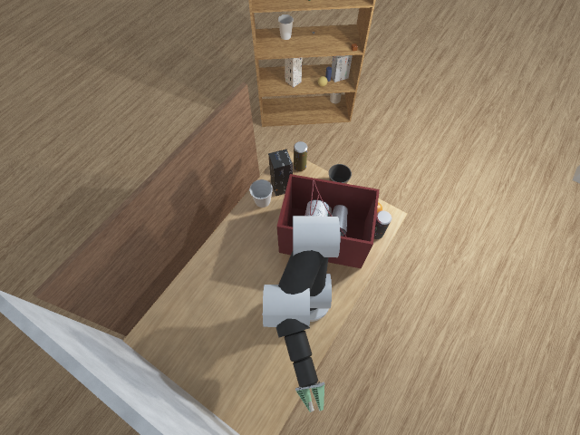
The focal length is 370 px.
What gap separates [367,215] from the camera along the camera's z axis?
135.8cm

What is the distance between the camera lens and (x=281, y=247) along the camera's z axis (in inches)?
51.22

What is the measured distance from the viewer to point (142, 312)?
1.585 meters

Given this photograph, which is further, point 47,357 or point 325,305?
point 47,357

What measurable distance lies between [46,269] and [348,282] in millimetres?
1629

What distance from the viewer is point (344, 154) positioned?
2.289 metres

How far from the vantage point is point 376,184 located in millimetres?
2188

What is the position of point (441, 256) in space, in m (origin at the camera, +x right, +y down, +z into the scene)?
(0.811, 0.211, 1.977)

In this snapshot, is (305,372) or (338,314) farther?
(338,314)

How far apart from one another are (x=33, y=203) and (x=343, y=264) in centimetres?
187.9

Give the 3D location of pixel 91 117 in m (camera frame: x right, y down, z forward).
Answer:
(-1.309, -0.659, 2.435)

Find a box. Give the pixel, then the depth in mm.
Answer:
(280, 170), 1312 mm

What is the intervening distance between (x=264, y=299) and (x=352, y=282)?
47.9 cm

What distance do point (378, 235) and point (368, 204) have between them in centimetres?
12.4

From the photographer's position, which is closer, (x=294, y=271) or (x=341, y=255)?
(x=294, y=271)

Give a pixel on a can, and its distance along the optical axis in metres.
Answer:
(300, 156), 1.413 metres

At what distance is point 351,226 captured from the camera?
1393mm

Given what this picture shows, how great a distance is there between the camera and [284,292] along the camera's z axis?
923 mm

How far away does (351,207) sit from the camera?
133.4 centimetres

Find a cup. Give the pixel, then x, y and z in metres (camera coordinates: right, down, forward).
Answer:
(340, 173), at (0.200, -0.175, 1.472)
